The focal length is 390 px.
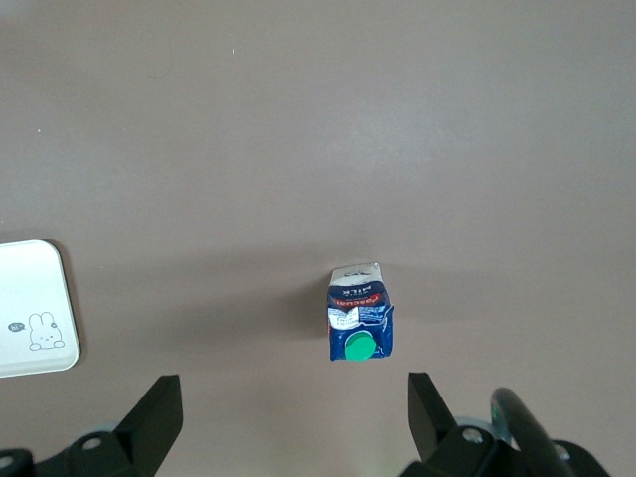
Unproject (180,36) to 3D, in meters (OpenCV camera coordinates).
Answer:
(-0.205, -0.299, 0.558)

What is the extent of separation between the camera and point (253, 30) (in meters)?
0.553

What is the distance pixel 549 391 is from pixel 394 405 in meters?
0.253

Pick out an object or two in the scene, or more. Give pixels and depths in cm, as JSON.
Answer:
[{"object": "dark blue milk", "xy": [360, 327], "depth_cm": 41.1}]

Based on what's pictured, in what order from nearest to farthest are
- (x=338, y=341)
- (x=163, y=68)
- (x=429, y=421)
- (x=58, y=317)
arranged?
(x=429, y=421), (x=338, y=341), (x=163, y=68), (x=58, y=317)

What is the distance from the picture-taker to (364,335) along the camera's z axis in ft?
1.341

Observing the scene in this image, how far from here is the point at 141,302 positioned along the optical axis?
0.624 metres

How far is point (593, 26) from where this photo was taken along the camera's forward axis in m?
0.537

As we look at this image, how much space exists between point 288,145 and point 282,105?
0.058 meters

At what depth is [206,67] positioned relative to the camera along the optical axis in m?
0.564

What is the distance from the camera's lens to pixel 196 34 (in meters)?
0.557

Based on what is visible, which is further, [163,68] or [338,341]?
[163,68]

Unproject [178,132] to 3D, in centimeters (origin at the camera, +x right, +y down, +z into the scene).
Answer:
(-21.5, -16.3, 58.0)

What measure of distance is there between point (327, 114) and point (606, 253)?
1.565 feet

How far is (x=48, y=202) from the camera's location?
1.980 ft

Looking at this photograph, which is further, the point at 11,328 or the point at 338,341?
the point at 11,328

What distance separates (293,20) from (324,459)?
0.703m

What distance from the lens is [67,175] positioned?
1.956ft
